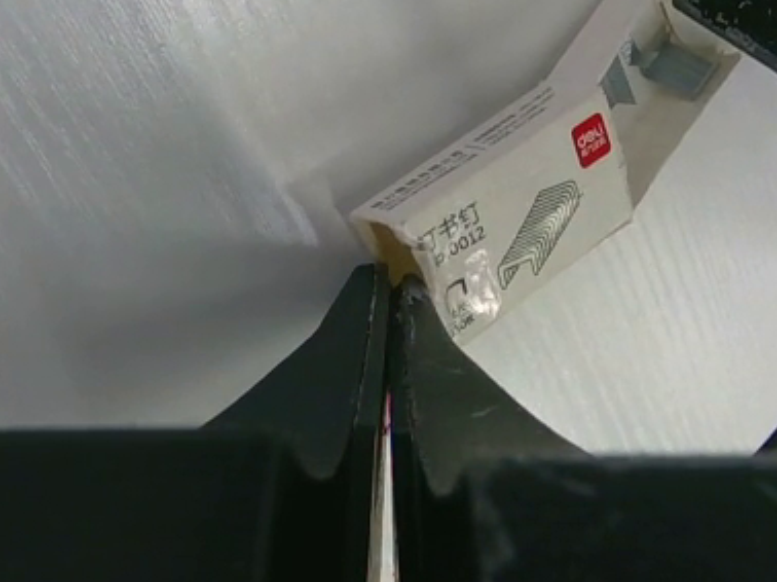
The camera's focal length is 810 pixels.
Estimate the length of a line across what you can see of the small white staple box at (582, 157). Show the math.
Physical size ~ 3.1 cm
Edge pixels: (524, 93), (632, 211)
Apparent size = sqrt((632 - 524)**2 + (211 - 93)**2) = 160 px
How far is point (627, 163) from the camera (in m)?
0.170
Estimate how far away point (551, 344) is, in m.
0.180
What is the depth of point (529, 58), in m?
0.163
